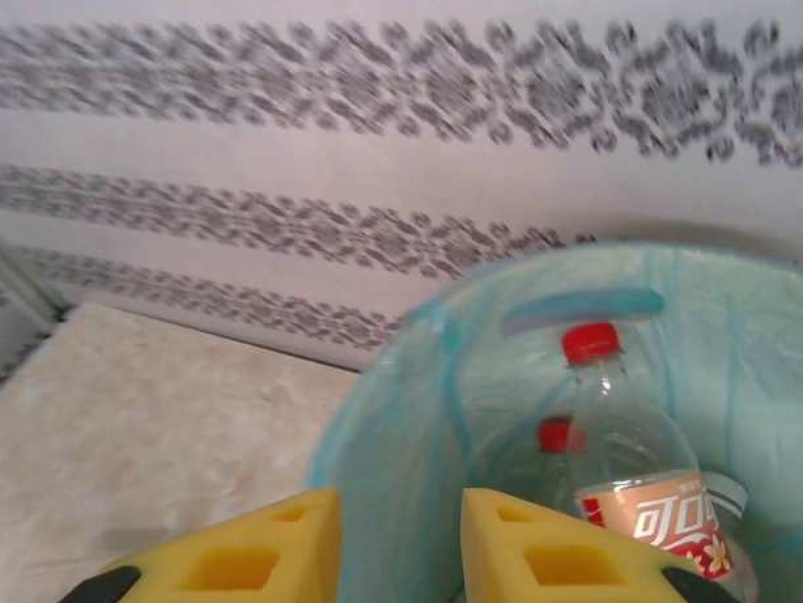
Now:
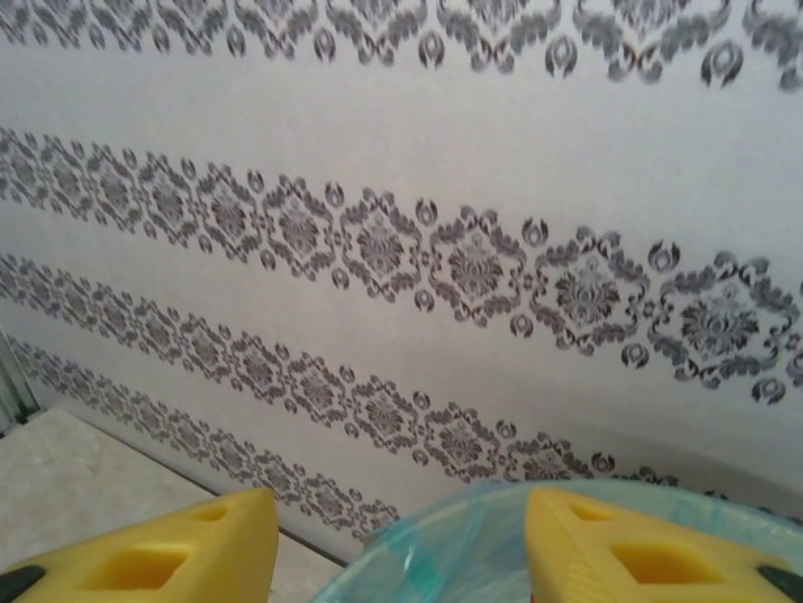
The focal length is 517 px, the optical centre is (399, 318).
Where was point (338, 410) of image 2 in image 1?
[348, 245]
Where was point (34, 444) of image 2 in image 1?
[80, 336]
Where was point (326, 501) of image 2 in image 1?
[354, 329]
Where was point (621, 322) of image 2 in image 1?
[589, 111]
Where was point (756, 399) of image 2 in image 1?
[711, 159]
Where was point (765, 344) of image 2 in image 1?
[715, 106]
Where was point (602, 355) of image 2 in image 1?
[575, 146]
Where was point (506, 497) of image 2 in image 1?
[510, 272]
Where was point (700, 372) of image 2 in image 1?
[661, 144]
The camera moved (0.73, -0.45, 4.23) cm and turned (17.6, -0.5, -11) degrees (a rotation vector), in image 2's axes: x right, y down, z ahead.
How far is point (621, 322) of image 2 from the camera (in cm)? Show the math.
In image 1: (589, 111)
Lens distortion: small
Corrected for the turn = (589, 111) rotated by (-17.6, 0.5, 11) degrees = (602, 316)
Disparity in x = 602 - 621 = -19 px
Pixels from centre = 602 - 399 = 203 px
Depth = (focal length * move right - pixels from centre * move ahead) / disparity = (517 * 0.73 - 203 * 4.23) / (-19) = (377.41 - 858.69) / (-19) = -481.28 / (-19) = 25.3 cm
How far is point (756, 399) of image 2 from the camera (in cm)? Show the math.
In image 1: (711, 159)
Lens distortion: small
Corrected for the turn = (711, 159) rotated by (-17.6, 0.5, 11) degrees = (717, 382)
Disparity in x = 717 - 756 = -39 px
Pixels from centre = 717 - 399 = 318 px
Depth = (focal length * move right - pixels from centre * move ahead) / disparity = (517 * 0.73 - 318 * 4.23) / (-39) = (377.41 - 1345.14) / (-39) = -967.73 / (-39) = 24.8 cm
